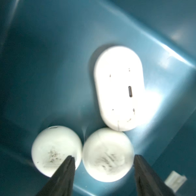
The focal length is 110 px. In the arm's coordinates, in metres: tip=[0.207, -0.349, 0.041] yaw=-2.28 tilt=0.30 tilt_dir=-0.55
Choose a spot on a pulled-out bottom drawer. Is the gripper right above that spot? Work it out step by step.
Pulled-out bottom drawer: at (49, 76)
Going straight down, the gripper lands at: (104, 154)
Gap right in the picture ≈ -0.055 m
Gap up in the picture ≈ 0.067 m
Picture right, in the arm's axes = (cos(yaw), sin(yaw)) = (cos(-2.28), sin(-2.28)) = (-0.651, -0.759)
Picture up, in the arm's axes = (-sin(yaw), cos(yaw)) = (0.759, -0.651)
Move = gap right × picture right + gap up × picture up = -0.055 × (-0.651, -0.759) + 0.067 × (0.759, -0.651) = (0.087, -0.002) m
New position = tip + move = (0.207, -0.349) + (0.087, -0.002) = (0.294, -0.351) m
Length of the move = √(0.087² + (-0.002)²) = 0.087 m
Lined up (within 0.02 m)? 0.087 ≥ 0.02, so no
